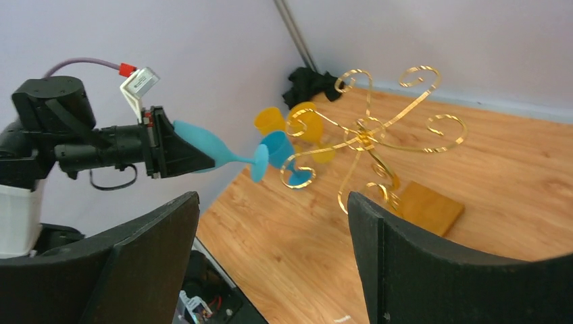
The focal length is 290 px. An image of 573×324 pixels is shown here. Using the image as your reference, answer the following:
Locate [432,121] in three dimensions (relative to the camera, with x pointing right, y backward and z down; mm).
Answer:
(383, -744, -99)

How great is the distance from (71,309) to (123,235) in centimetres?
2.8

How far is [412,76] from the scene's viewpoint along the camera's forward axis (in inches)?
32.21

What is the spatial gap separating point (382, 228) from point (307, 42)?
3.368ft

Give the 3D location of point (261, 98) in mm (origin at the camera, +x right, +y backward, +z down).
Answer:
(-77, -1016, -214)

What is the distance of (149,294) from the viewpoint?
0.311 feet

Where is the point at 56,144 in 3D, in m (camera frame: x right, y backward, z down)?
(-0.294, -0.371, -0.020)

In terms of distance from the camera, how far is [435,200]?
0.603 meters

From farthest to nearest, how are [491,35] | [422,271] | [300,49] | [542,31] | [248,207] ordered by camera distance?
[300,49] > [248,207] > [491,35] > [542,31] > [422,271]

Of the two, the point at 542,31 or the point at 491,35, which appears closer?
the point at 542,31

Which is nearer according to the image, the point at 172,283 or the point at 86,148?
the point at 172,283

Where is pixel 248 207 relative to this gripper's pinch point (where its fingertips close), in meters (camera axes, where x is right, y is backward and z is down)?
(-0.098, -0.719, 0.122)

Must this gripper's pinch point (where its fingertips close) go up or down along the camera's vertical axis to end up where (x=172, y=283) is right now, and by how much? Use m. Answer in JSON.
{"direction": "down", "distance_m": 0.029}

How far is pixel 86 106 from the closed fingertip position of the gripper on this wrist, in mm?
332

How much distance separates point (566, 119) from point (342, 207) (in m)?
0.502

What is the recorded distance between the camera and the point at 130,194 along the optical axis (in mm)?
836

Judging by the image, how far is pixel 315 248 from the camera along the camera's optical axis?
2.248ft

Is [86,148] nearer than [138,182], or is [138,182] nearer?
[86,148]

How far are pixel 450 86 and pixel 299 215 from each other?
1.716 feet

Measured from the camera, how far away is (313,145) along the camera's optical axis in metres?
0.906

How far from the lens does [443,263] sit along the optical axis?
6.1 cm

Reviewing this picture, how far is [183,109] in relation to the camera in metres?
0.854

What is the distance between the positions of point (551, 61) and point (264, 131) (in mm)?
631

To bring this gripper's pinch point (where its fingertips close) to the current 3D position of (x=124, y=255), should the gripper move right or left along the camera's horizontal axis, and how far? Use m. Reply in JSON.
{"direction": "left", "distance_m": 0.038}

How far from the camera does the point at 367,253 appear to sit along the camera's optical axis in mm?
115

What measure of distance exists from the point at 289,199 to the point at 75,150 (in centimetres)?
53.9

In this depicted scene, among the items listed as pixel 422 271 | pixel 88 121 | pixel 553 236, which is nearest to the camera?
pixel 422 271
